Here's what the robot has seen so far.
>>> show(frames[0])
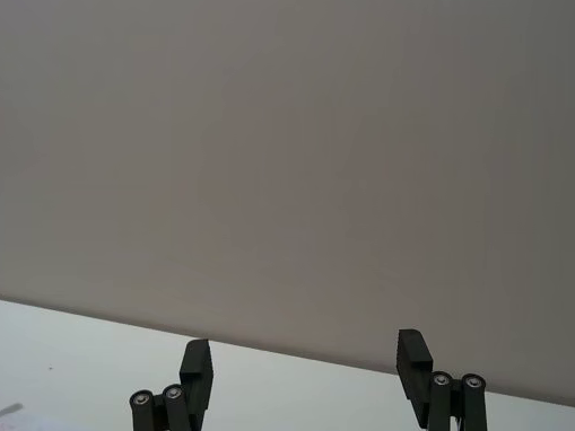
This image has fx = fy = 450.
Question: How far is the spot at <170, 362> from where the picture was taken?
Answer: 43 cm

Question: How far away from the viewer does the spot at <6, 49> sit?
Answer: 42 cm

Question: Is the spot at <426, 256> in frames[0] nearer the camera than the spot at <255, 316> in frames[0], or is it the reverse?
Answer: the spot at <426, 256> in frames[0]

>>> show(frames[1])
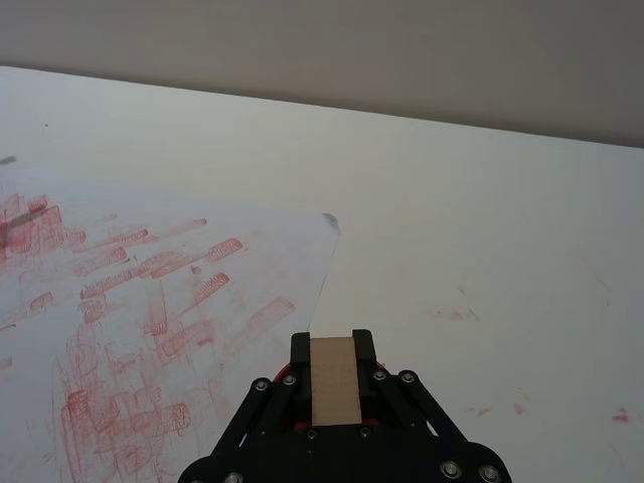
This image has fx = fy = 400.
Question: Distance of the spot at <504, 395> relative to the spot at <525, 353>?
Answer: 3 cm

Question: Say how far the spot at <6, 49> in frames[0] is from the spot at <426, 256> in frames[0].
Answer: 42 cm

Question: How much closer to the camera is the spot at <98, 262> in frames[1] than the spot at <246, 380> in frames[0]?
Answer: 16 cm

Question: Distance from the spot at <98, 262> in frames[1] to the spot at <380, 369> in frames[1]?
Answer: 19 cm

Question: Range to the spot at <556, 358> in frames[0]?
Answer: 37 cm

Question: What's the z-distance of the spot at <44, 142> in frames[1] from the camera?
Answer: 33 cm

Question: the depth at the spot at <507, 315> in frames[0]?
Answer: 37 cm

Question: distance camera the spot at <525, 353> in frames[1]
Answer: 20 cm

